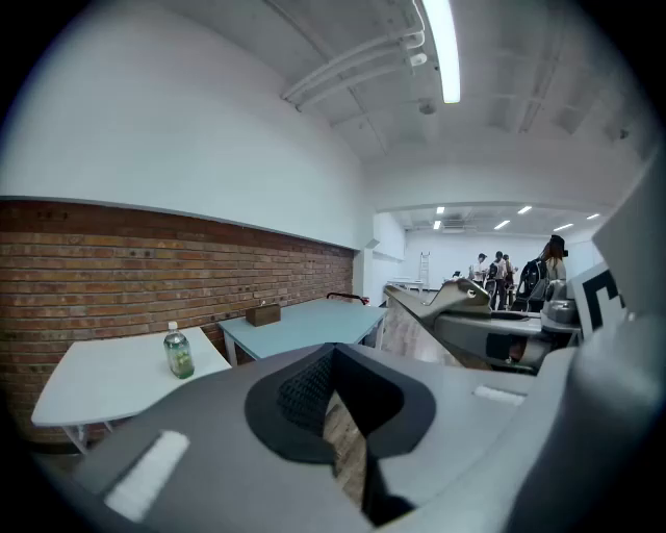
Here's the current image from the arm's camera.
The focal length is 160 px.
[request] Based on this photo, what's the distance between the point at 354,333 and the point at 206,180? I need it in m. Number only.
[reply] 1.23
[request] How far is the point at 307,159 from where the picture was taken? I need it in m. Number only.
[reply] 1.35
[request] Could you estimate how far the point at 350,198 is from the camera? I need it in m. Number only.
[reply] 2.11
[request] I need to know which of the point at 354,333 and the point at 449,151 is farther from the camera.
[reply] point at 449,151
[request] How far is the point at 440,226 from me, looking through this camera? I need it in m. Number only.
[reply] 5.15
